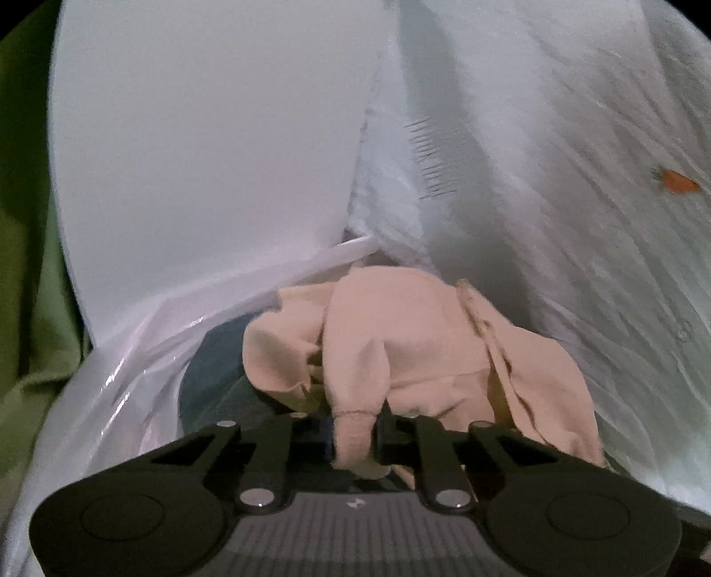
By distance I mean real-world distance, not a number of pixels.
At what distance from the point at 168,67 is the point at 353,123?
305 millimetres

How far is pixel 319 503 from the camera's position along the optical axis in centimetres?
5.9

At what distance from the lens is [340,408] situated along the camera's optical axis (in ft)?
0.396

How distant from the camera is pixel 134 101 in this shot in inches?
7.00

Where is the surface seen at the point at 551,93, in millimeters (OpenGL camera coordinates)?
(230, 269, -265)

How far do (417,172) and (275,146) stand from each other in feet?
0.638

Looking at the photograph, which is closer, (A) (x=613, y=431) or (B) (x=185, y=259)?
(B) (x=185, y=259)

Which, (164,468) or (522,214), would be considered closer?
(164,468)

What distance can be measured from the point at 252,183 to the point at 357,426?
32.7cm

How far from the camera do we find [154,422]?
23.0 cm

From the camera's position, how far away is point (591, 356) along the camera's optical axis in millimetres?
352

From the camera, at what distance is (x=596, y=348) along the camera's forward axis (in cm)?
34.6

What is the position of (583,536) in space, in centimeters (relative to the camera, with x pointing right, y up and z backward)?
(4.2, -3.9, -4.0)

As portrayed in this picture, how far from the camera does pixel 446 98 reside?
344mm

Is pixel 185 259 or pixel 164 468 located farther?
pixel 185 259

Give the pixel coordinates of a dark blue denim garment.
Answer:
(213,381)

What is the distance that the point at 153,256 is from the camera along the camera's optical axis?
27.6cm

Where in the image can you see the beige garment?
[413,350]

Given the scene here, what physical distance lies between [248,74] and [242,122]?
0.055 m
